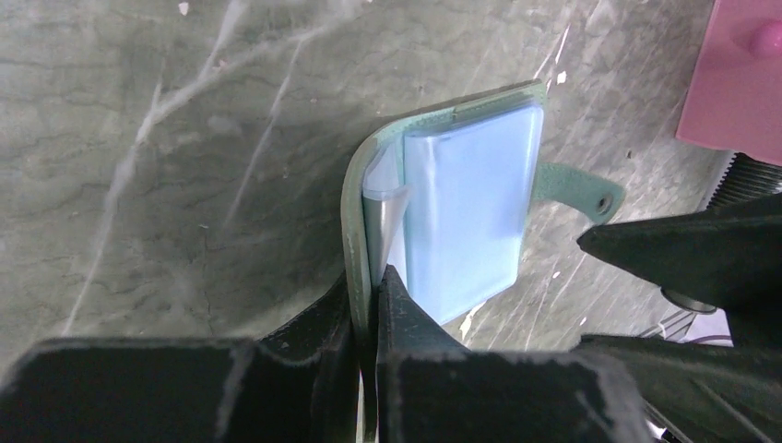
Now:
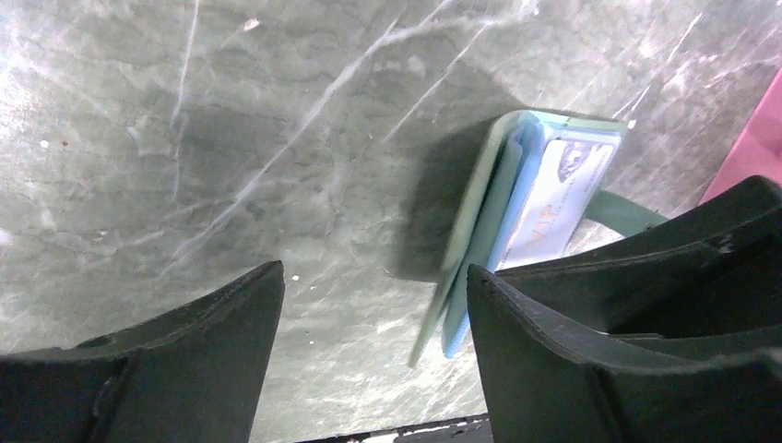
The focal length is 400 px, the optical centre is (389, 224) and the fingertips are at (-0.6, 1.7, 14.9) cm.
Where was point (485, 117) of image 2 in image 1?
[357, 145]
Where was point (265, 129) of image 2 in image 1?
[41, 277]
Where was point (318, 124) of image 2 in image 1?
[118, 242]
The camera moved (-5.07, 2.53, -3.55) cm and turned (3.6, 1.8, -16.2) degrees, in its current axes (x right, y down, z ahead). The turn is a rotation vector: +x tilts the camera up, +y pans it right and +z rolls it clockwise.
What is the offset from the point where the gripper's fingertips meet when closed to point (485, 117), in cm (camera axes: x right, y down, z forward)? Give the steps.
In image 1: (357, 145)
Lens distortion: small
With the camera's turn undone = (357, 145) rotated by (-3.6, -1.8, 16.2) degrees = (365, 163)
Disparity in x = 365 − 485 = -120 px
Pixels from centre = 365 − 389 = -24 px
Depth = (focal length × move right − pixels from centre × move ahead) ÷ disparity = (400 × (-5.07) − (-24) × (-3.55)) ÷ (-120) = (-2028 − 85.2) ÷ (-120) = -2113.2 ÷ (-120) = 17.6 cm
Right of the camera = (x − centre x) × depth ÷ focal length = (485 − 389) × 17.6 ÷ 400 = 4.2 cm
Down from the camera = (y − centre y) × depth ÷ focal length = (117 − 224) × 17.6 ÷ 400 = -4.7 cm
Offset = (right, down, depth) − fingertips = (4.2, -4.7, 17.6) − (-0.6, 1.7, 14.9) = (4.8, -6.4, 2.7) cm
Between the fingers? no
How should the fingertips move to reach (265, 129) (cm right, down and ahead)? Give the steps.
In image 1: (41, 277)
Lens distortion: small
With the camera's turn undone = (41, 277) rotated by (-3.6, -1.8, 16.2) degrees = (13, 200)
Disparity in x = 13 − 265 = -252 px
Pixels from centre = 13 − 389 = -376 px
Depth = (focal length × move right − pixels from centre × move ahead) ÷ disparity = (400 × (-5.07) − (-376) × (-3.55)) ÷ (-252) = (-2028 − 1334.8) ÷ (-252) = -3362.8 ÷ (-252) = 13.3 cm
Right of the camera = (x − centre x) × depth ÷ focal length = (265 − 389) × 13.3 ÷ 400 = -4.1 cm
Down from the camera = (y − centre y) × depth ÷ focal length = (129 − 224) × 13.3 ÷ 400 = -3.2 cm
Offset = (right, down, depth) − fingertips = (-4.1, -3.2, 13.3) − (-0.6, 1.7, 14.9) = (-3.5, -4.9, -1.6) cm
Between the fingers? no
